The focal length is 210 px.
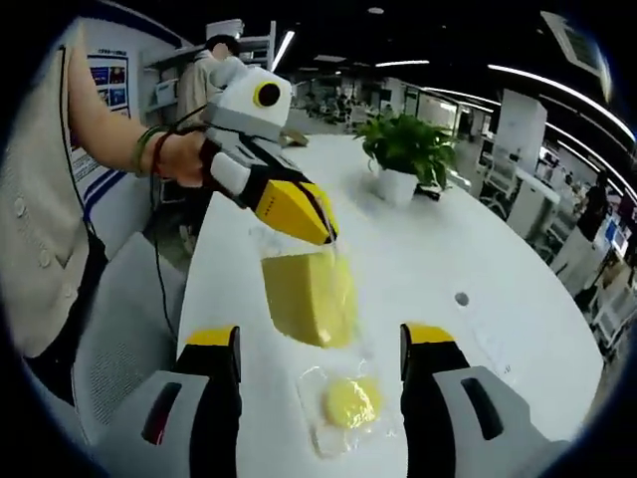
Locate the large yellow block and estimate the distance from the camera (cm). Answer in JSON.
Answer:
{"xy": [304, 294], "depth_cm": 13.8}

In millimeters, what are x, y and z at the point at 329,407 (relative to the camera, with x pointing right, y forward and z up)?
(14, 212, -231)

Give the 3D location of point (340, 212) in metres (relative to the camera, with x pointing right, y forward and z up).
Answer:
(0.067, 0.662, 0.074)

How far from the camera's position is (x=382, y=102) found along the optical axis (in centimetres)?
470.3

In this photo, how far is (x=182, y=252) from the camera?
155.0 centimetres

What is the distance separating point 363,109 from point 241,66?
18.972ft

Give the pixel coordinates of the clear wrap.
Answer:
(268, 245)

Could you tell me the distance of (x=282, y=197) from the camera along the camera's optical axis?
0.402 ft

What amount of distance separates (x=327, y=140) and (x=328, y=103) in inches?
187.53

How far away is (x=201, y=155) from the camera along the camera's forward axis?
0.151 metres

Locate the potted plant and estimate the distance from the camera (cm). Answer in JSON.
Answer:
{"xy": [408, 159], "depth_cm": 58.4}

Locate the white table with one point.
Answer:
[518,329]

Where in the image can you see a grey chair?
(119,339)

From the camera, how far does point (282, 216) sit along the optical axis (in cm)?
12.6

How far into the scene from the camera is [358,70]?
4.490 metres

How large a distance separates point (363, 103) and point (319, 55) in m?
1.911

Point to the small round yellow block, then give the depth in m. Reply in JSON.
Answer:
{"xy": [348, 404], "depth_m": 0.212}

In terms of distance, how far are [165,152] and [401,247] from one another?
0.546 metres

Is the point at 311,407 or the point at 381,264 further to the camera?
the point at 381,264

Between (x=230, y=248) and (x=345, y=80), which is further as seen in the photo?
(x=345, y=80)

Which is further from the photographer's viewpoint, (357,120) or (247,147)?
(357,120)

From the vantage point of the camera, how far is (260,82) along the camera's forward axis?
141 millimetres

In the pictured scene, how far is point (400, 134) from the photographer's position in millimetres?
560
